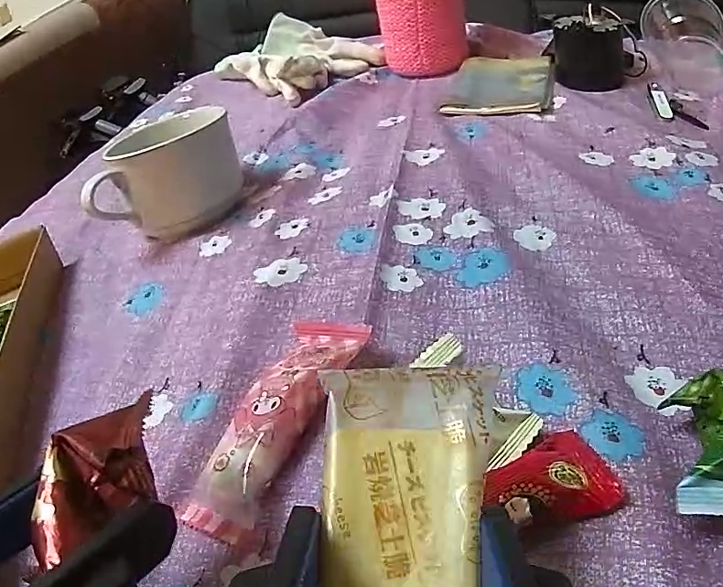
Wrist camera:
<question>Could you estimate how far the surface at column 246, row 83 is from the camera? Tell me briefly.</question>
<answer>Looks like 604 millimetres.</answer>
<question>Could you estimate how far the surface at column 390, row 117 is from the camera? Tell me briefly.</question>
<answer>Looks like 429 millimetres.</answer>
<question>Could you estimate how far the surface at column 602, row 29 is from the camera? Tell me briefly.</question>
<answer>Looks like 376 millimetres.</answer>
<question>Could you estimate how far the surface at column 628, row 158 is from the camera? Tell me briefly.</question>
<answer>Looks like 315 millimetres.</answer>
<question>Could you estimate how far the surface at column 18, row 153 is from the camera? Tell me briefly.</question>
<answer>Looks like 1224 millimetres.</answer>
